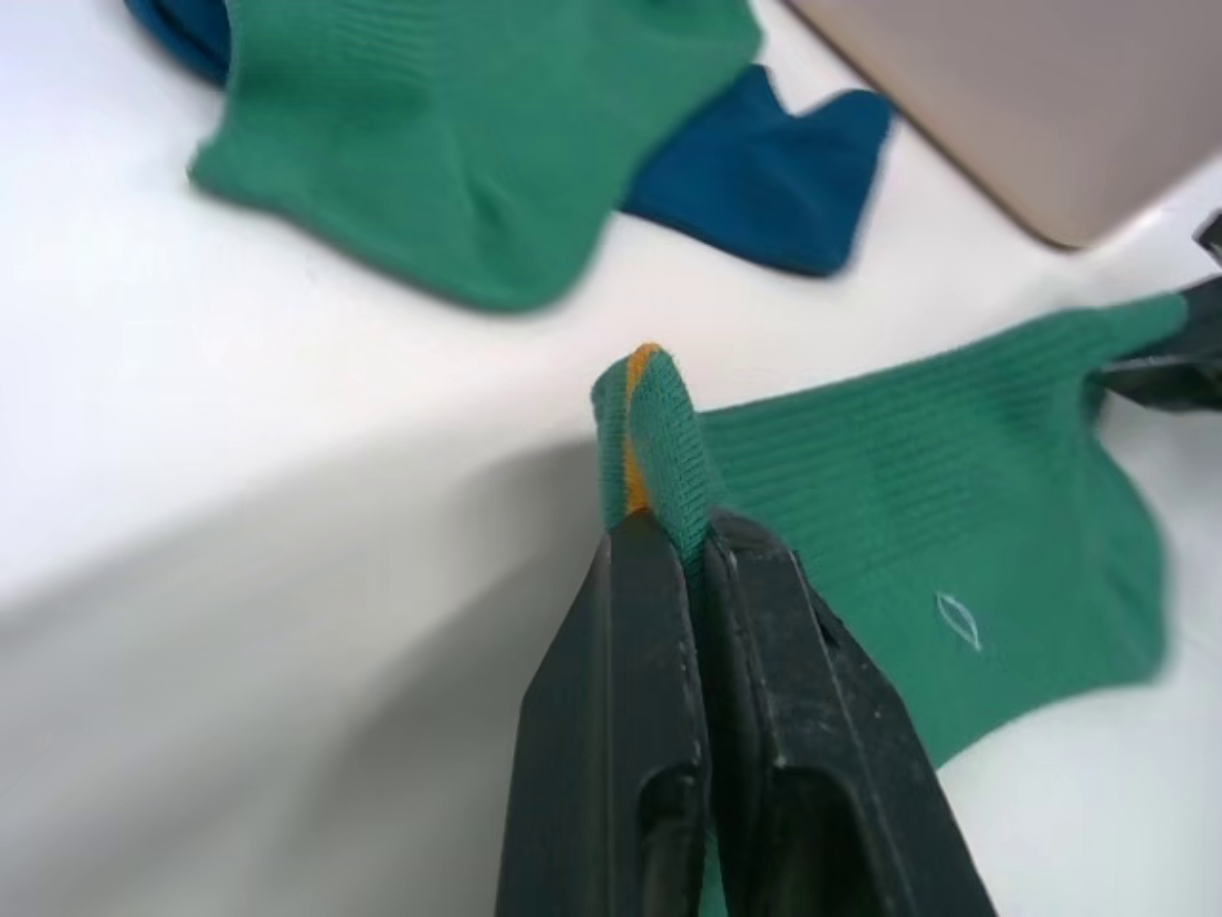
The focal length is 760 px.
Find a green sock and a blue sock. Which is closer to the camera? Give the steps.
Green sock: pixel (461, 142), depth ≈ 17.7 cm
Blue sock: pixel (766, 182), depth ≈ 22.1 cm
Depths: 17.7 < 22.1
Answer: green sock
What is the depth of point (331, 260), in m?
0.16
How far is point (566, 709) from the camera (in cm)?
6.2
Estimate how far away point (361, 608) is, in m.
0.13
